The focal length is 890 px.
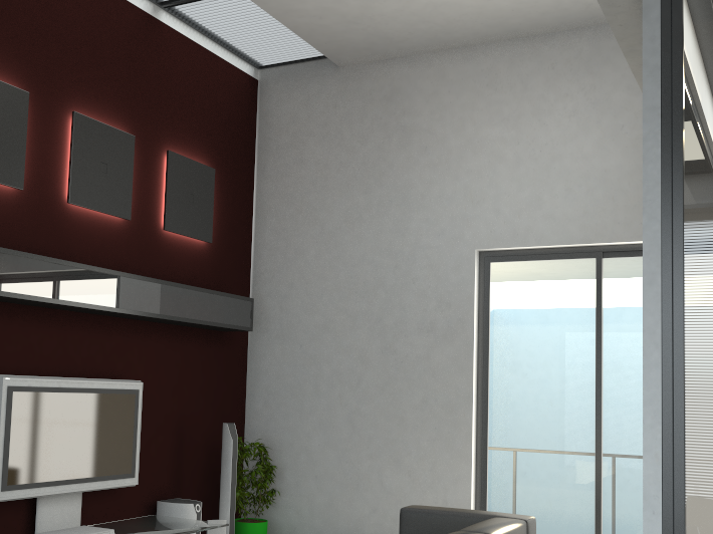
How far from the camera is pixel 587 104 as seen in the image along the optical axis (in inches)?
291

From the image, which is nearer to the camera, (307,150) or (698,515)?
(698,515)

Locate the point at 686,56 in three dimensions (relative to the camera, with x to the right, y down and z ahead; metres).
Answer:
(0.94, -0.60, 2.63)

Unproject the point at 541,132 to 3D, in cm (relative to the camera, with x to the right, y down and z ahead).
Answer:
(153, -111, 753)

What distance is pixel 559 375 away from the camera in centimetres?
728

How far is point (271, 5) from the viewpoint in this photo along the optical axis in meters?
7.18

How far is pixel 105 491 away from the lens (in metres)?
6.61

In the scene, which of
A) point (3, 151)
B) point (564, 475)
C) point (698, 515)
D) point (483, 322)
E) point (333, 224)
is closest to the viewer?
point (698, 515)

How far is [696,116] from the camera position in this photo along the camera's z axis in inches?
102

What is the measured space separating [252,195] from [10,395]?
3.66 m

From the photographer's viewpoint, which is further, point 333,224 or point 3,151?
point 333,224

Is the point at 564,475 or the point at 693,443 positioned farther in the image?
the point at 564,475

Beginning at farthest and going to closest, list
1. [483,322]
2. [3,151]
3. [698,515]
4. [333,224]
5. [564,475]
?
1. [333,224]
2. [483,322]
3. [564,475]
4. [3,151]
5. [698,515]

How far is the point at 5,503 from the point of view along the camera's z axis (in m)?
5.74

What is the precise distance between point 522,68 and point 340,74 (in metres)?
1.73

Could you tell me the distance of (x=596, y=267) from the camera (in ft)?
23.9

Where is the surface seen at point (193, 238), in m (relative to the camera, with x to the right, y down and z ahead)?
(-1.42, -0.25, 7.71)

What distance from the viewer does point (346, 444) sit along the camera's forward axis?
790 cm

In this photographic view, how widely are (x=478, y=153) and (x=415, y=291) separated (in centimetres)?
130

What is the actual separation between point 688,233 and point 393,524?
220 inches

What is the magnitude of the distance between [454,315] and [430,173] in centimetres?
129

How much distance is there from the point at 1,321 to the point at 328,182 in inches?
138

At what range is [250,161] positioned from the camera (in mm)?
8668
